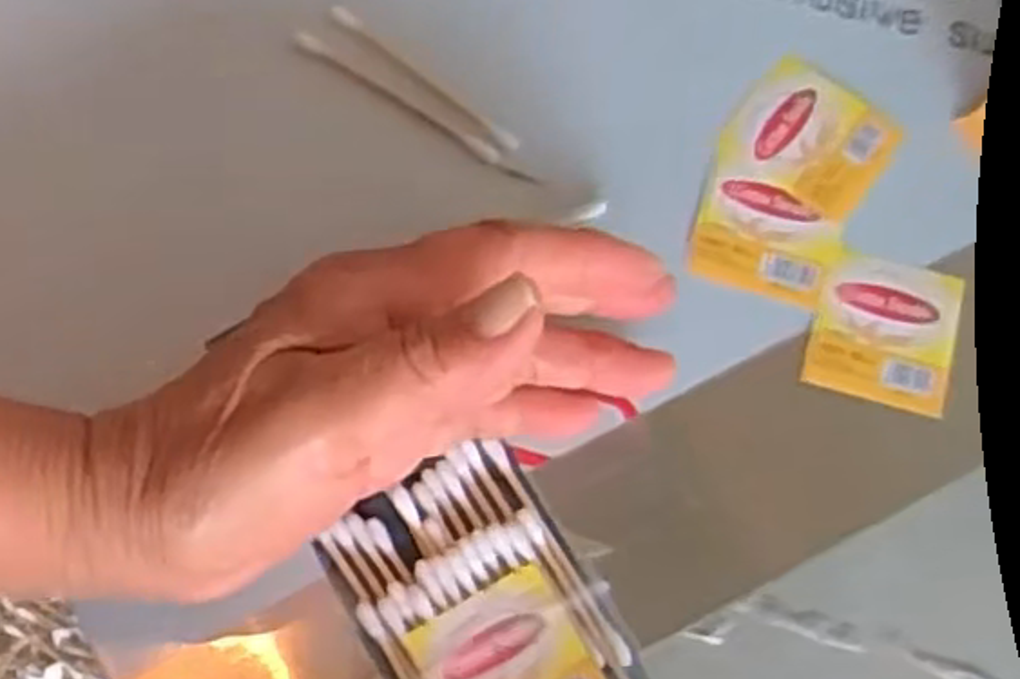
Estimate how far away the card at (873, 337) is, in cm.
34.0
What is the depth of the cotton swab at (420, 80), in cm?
35.9
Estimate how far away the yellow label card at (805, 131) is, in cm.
35.5
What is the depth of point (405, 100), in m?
0.36
